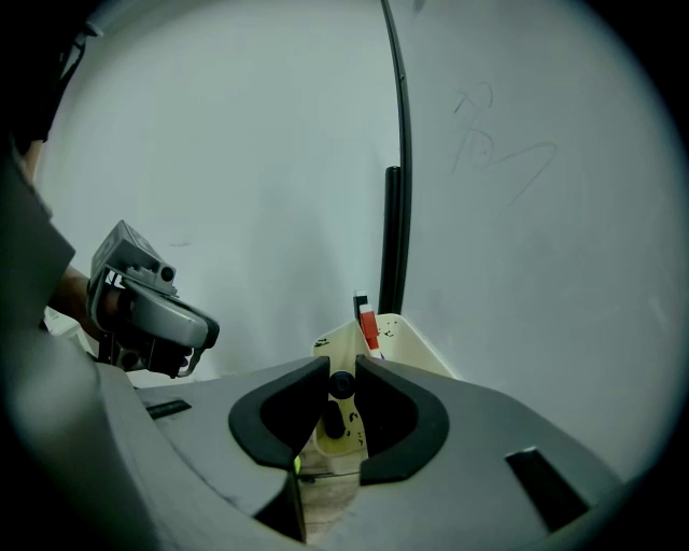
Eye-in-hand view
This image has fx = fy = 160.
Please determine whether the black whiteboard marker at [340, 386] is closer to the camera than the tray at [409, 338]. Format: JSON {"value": true}
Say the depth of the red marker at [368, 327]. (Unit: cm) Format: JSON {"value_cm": 14.9}
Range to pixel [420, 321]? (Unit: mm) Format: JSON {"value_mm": 146}
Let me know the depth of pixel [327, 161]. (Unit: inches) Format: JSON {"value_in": 19.9}
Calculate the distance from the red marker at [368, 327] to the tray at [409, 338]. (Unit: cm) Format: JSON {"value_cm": 5.0}
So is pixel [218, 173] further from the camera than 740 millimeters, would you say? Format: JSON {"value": false}
